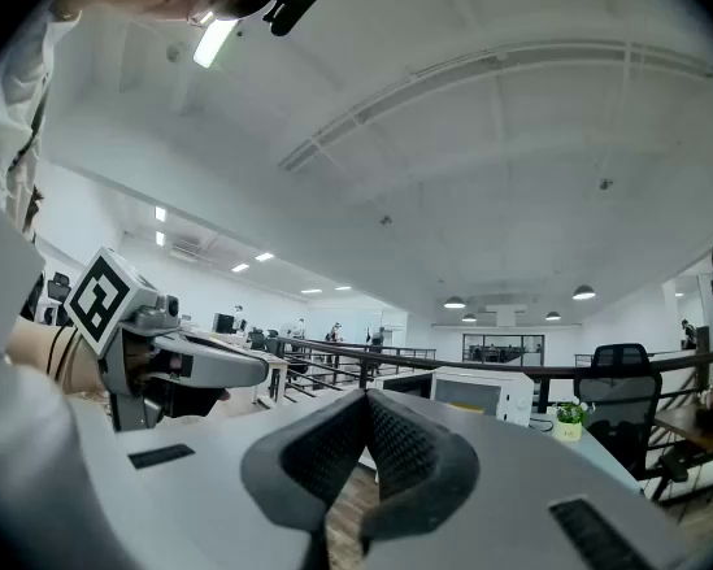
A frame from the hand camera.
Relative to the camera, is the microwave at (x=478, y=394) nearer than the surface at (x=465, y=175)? Yes.
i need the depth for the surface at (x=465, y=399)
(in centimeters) 76.2 cm.
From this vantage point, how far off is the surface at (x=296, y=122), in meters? 1.933 m.
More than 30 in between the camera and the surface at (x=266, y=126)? Yes.
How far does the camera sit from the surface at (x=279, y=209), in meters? 2.587 m.
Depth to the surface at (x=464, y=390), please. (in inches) 30.5 in.
